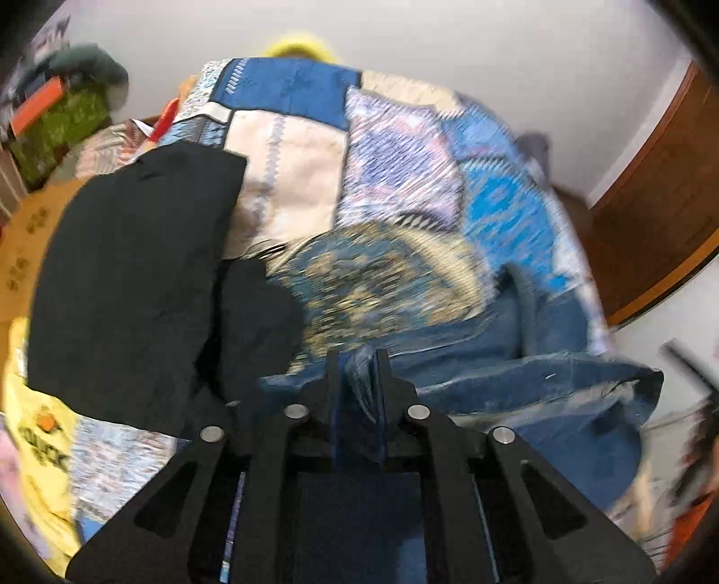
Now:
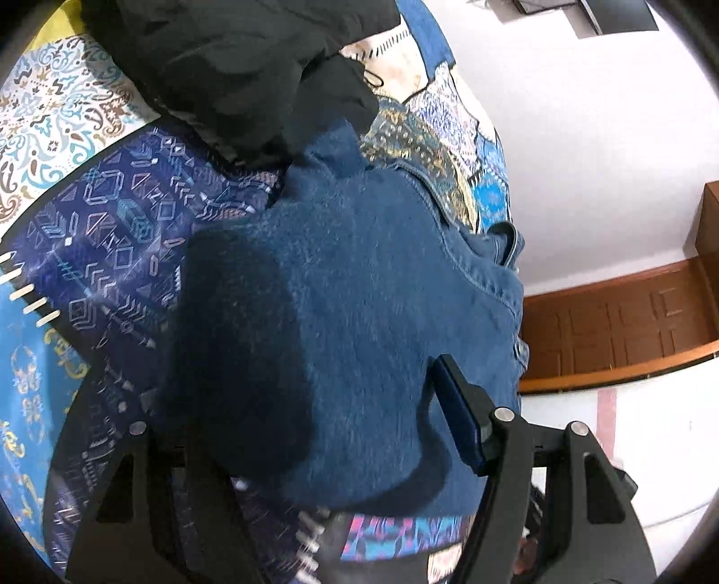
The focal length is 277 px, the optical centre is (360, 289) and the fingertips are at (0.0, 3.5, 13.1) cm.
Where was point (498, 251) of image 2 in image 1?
[511, 328]
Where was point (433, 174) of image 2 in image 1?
[403, 285]
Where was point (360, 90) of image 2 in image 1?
[262, 311]
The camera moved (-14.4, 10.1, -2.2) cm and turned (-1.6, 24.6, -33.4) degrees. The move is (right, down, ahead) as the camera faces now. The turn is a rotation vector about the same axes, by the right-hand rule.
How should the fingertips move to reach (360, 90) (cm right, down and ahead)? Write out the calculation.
In image 1: (262, 311)
Lens distortion: large, but it has little effect on this depth
Without the rotation = (262, 311) rotated by (1.6, -24.6, 33.4) degrees = (108, 193)
Parallax in x = 108 - 360 = -252 px
Pixels from centre = 108 - 360 = -252 px
Depth = (focal length * move right - pixels from centre * move ahead) / parallax = (277 * (-14.4) - (-252) * (-2.2)) / (-252) = (-3988.8 - 554.4) / (-252) = -4543.2 / (-252) = 18.0 cm
Right of the camera ~ 0.0 cm
Down from the camera ~ -16.1 cm
Offset = (right, down, depth) - fingertips = (0.0, -16.1, 18.0) - (0.0, 3.5, 13.1) = (0.0, -19.6, 4.9) cm
Between the fingers? no
